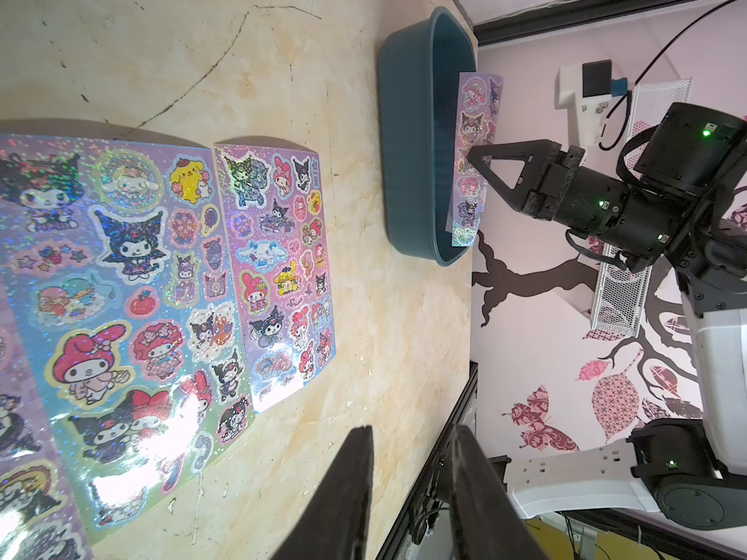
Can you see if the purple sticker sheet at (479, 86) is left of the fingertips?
no

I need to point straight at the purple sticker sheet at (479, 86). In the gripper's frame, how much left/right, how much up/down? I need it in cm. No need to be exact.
right: 8cm, up: 10cm

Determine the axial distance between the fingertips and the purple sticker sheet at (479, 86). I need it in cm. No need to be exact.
31cm

